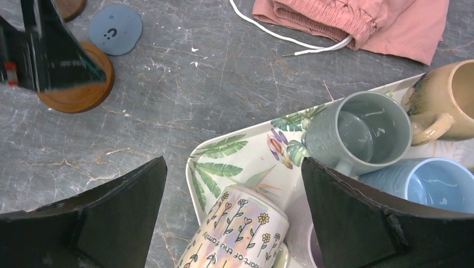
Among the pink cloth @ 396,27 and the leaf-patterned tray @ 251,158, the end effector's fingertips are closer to the leaf-patterned tray.
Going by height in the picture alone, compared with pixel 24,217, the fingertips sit higher.
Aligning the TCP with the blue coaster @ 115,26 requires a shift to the left.
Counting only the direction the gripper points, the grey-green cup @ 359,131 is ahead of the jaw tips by 13.9 centimeters.
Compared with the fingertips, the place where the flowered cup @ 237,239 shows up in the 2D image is lower.
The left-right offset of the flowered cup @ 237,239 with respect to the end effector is 0.3 centimeters right.
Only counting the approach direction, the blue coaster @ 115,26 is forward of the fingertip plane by 28.9 centimeters.
